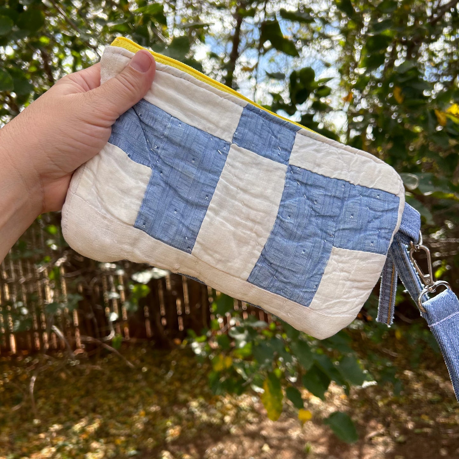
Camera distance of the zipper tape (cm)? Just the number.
39.3
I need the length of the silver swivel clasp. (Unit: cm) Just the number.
5.5
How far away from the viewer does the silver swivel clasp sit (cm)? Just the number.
38.2
